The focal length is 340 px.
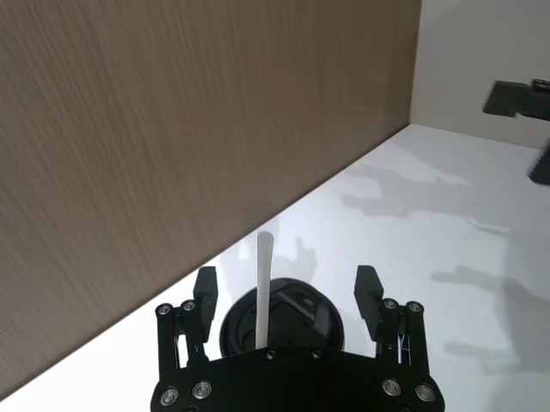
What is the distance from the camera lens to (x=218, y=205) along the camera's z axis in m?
0.415

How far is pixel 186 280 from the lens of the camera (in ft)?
1.374

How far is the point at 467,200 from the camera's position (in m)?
0.493

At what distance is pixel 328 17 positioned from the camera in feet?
1.390

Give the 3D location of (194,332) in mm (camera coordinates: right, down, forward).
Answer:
(-35, 54, 147)

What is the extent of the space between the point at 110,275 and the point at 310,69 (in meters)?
0.341

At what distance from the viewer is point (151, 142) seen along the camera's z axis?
0.324m

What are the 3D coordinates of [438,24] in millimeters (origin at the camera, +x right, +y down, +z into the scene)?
(285, -319, 581)

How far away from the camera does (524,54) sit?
1.699 ft

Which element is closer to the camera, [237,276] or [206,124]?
[206,124]

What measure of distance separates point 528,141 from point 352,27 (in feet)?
1.261

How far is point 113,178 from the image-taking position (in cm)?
31.1

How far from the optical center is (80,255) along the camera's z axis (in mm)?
315

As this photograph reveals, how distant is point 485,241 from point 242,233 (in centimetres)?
31.2

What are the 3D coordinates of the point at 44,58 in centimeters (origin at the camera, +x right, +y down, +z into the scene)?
(-16.7, -10.8, 24.2)

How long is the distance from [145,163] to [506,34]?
0.568 meters

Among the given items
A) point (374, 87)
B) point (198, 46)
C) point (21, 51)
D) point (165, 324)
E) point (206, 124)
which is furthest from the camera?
point (374, 87)

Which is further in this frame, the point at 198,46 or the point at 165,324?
the point at 198,46

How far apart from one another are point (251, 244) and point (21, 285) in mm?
256

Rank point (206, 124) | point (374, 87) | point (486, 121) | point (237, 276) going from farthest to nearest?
1. point (486, 121)
2. point (374, 87)
3. point (237, 276)
4. point (206, 124)

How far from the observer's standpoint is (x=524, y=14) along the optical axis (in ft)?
1.609

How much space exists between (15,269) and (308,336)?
0.811ft
